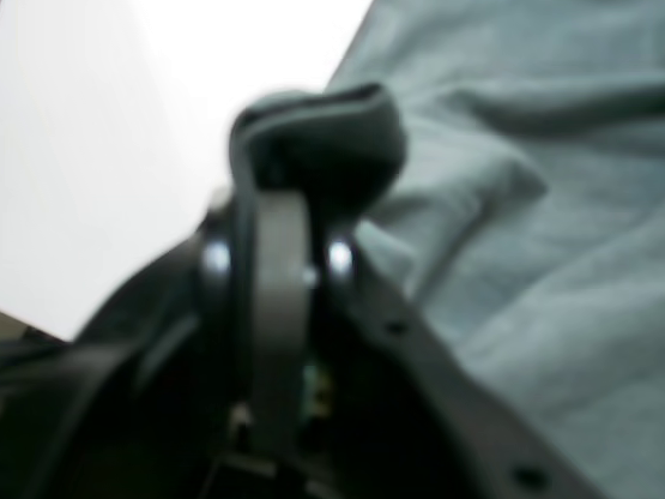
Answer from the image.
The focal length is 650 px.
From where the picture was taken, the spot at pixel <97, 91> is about 10 inches away.
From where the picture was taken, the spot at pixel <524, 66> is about 9 inches away.
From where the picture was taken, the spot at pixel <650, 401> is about 8 inches away.
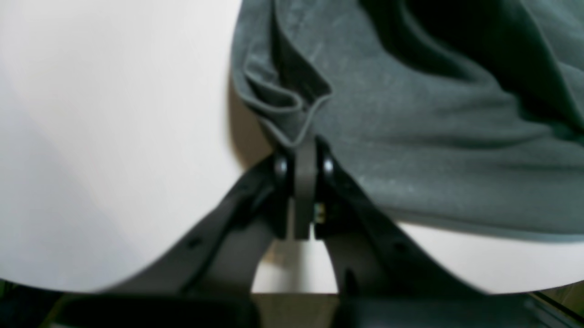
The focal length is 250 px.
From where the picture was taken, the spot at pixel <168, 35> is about 4 inches away.
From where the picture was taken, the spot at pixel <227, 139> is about 4 inches away.
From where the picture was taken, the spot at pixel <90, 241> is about 4 inches away.
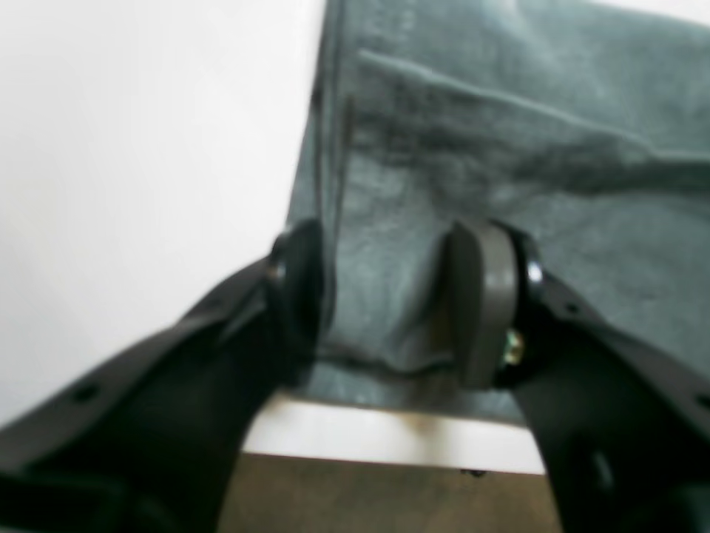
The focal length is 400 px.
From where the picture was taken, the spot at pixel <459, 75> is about 4 inches away.
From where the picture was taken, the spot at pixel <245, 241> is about 5 inches away.
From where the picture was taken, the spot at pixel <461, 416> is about 5 inches away.
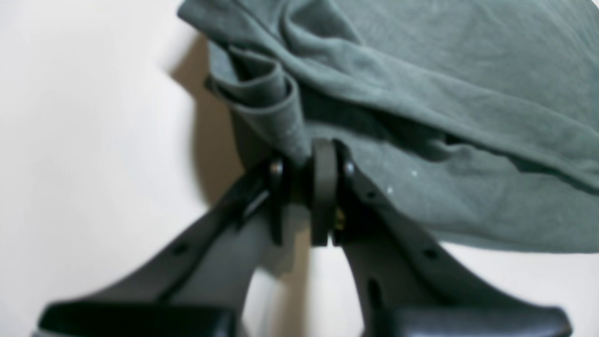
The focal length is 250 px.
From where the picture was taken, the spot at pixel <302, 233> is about 5 inches away.
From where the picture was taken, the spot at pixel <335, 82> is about 5 inches away.
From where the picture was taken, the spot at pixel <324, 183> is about 4 inches away.
